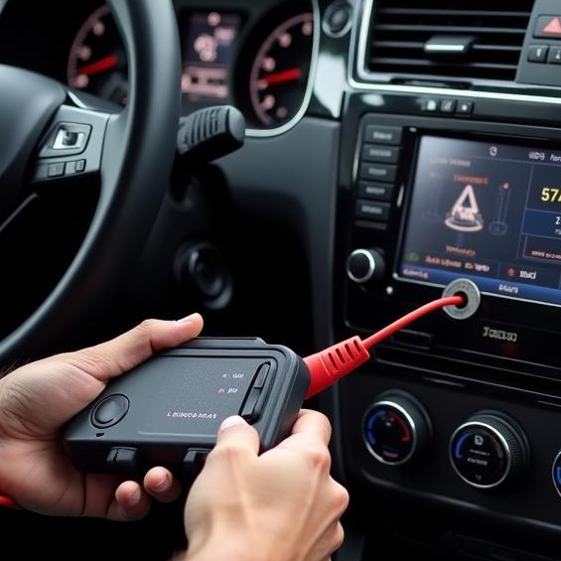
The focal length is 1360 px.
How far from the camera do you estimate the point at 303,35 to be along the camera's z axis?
1995 mm

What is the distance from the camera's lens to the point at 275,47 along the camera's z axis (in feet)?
6.68

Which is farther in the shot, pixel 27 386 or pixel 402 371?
pixel 402 371

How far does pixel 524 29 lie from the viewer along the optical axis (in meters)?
1.69

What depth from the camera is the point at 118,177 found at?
1.49 meters

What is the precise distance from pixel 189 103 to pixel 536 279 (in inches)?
27.9

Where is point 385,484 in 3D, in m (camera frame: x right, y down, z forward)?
(0.14, 0.27, 1.81)

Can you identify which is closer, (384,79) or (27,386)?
(27,386)

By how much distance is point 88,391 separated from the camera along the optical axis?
52.2 inches

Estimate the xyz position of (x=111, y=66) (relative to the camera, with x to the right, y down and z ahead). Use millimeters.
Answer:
(-266, -338, 2145)

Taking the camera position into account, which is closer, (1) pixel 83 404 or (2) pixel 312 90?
(1) pixel 83 404

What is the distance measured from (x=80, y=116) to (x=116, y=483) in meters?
0.49

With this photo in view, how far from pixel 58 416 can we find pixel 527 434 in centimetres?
62

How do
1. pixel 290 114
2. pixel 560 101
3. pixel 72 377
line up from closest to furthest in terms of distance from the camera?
pixel 72 377
pixel 560 101
pixel 290 114

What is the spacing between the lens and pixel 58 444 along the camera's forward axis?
4.46 ft

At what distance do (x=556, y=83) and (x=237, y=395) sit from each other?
0.63 m

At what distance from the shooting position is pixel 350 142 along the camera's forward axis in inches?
71.3

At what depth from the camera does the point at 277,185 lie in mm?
1892

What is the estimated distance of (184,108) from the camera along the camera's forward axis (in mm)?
2084

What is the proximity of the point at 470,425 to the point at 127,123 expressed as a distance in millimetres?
568

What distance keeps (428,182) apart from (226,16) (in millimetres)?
538

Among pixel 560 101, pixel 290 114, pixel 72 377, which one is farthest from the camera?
pixel 290 114

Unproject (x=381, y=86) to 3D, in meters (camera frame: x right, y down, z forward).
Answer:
(0.13, -0.25, 1.78)
